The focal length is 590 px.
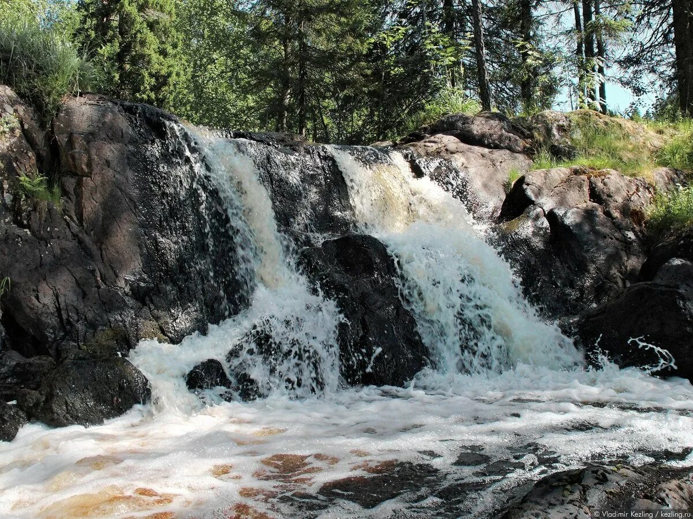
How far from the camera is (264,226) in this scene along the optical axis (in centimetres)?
774

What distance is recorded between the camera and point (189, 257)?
6.97 metres

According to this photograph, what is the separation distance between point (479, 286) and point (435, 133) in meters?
4.55

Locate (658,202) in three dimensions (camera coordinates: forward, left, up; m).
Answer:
(9.80, -5.15, 0.94)

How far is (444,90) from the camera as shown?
1363 cm

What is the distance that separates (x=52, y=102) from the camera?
6.89 m

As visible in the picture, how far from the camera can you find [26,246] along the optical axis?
6.06 meters

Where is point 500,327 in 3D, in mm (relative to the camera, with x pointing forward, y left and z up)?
(7223, -1875, -834)

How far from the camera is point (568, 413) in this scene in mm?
4906

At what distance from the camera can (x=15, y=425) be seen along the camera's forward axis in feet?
14.8

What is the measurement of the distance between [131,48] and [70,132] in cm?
1090

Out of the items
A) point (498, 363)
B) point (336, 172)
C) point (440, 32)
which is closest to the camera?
point (498, 363)

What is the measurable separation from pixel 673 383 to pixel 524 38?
39.5 ft

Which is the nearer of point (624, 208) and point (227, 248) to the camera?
point (227, 248)

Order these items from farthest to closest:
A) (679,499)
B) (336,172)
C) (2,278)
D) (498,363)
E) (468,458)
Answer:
(336,172) > (498,363) > (2,278) > (468,458) > (679,499)

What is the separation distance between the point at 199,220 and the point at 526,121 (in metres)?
7.10

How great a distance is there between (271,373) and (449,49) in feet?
34.8

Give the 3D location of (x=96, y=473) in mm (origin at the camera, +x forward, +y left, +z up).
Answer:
(3645, 1536, -1319)

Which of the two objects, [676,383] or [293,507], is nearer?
[293,507]

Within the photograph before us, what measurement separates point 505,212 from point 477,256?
1865 millimetres

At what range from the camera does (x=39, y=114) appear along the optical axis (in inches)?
270

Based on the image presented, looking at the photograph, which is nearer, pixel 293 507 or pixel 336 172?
pixel 293 507

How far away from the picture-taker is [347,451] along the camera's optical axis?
13.3ft
